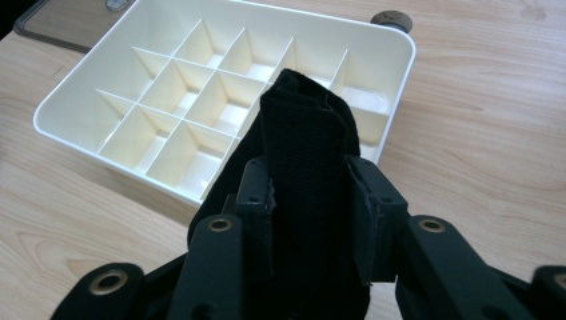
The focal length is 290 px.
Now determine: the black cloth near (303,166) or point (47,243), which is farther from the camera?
Point (47,243).
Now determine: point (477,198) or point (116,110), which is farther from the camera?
Point (116,110).
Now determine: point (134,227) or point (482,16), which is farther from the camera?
Point (482,16).
